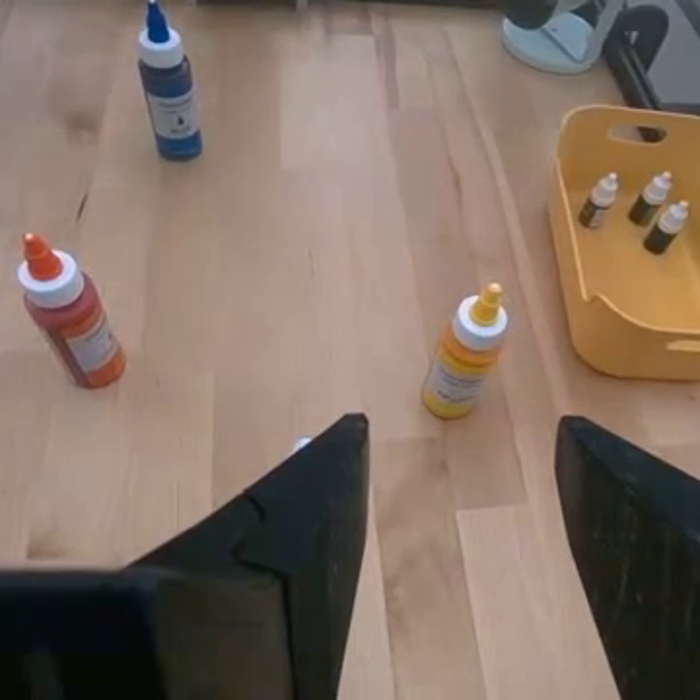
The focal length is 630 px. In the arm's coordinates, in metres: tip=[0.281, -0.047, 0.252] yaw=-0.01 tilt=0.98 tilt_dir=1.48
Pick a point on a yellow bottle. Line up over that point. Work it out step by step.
Yellow bottle: at (467, 352)
Going straight down, the gripper lands at: (358, 675)
Gap right in the picture ~ 0.047 m
Gap up in the picture ~ 0.147 m
Picture right, in the arm's axes = (cos(yaw), sin(yaw)) = (cos(-0.01), sin(-0.01)) = (1.000, -0.010)
Picture up, in the arm's axes = (-sin(yaw), cos(yaw)) = (0.010, 1.000)
Move = gap right * picture right + gap up * picture up = 0.047 * (1.000, -0.010) + 0.147 * (0.010, 1.000) = (0.048, 0.147) m
Target = tip + move = (0.281, -0.047) + (0.048, 0.147) = (0.329, 0.100) m
Distance to move = sqrt(0.048**2 + 0.147**2) = 0.155 m
Lined up before moving (within 0.02 m)? 0.155 >= 0.02, so no
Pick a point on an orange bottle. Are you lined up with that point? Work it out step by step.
Orange bottle: at (61, 292)
Going straight down, the gripper lands at: (358, 675)
Gap right in the picture ~ -0.164 m
Gap up in the picture ~ 0.154 m
Picture right, in the arm's axes = (cos(yaw), sin(yaw)) = (cos(-0.01), sin(-0.01)) = (1.000, -0.010)
Picture up, in the arm's axes = (-sin(yaw), cos(yaw)) = (0.010, 1.000)
Move = gap right * picture right + gap up * picture up = -0.164 * (1.000, -0.010) + 0.154 * (0.010, 1.000) = (-0.162, 0.156) m
Target = tip + move = (0.281, -0.047) + (-0.162, 0.156) = (0.119, 0.109) m
Distance to move = sqrt((-0.162)**2 + 0.156**2) = 0.225 m
Lined up (within 0.02 m)? 0.225 >= 0.02, so no
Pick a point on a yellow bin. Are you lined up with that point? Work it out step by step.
Yellow bin: at (683, 312)
Going straight down, the gripper lands at: (358, 675)
Gap right in the picture ~ 0.235 m
Gap up in the picture ~ 0.250 m
Picture right, in the arm's axes = (cos(yaw), sin(yaw)) = (cos(-0.01), sin(-0.01)) = (1.000, -0.010)
Picture up, in the arm's axes = (-sin(yaw), cos(yaw)) = (0.010, 1.000)
Move = gap right * picture right + gap up * picture up = 0.235 * (1.000, -0.010) + 0.250 * (0.010, 1.000) = (0.237, 0.248) m
Target = tip + move = (0.281, -0.047) + (0.237, 0.248) = (0.518, 0.201) m
Distance to move = sqrt(0.237**2 + 0.248**2) = 0.343 m
Lined up (within 0.02 m)? 0.343 >= 0.02, so no
